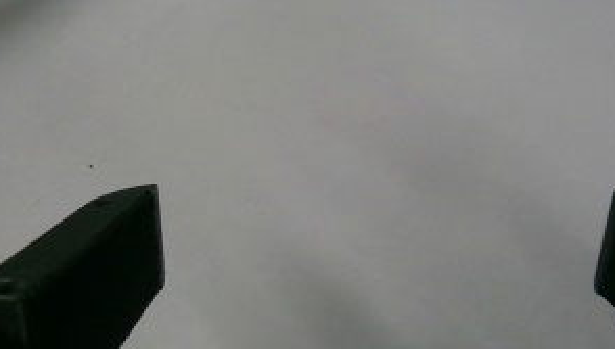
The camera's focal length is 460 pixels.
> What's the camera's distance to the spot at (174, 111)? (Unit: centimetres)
roughly 23.8 cm
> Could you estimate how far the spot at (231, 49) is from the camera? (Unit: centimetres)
roughly 25.5 cm
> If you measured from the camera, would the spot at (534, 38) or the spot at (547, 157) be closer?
the spot at (547, 157)
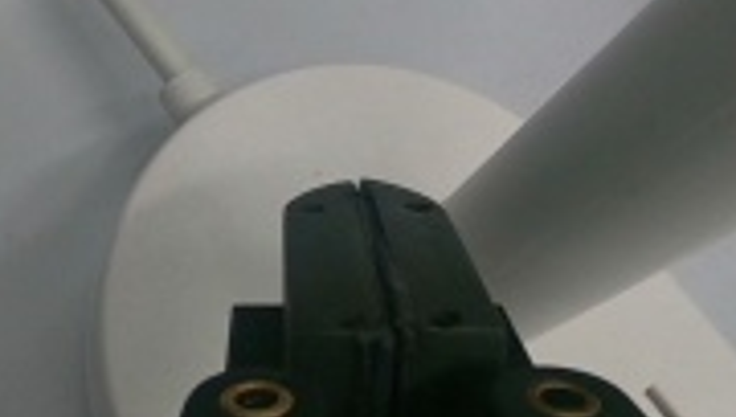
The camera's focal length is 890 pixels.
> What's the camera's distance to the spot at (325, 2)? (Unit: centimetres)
roughly 20.4 cm
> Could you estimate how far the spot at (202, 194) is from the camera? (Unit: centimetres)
roughly 14.0 cm
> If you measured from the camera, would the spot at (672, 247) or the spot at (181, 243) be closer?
the spot at (672, 247)
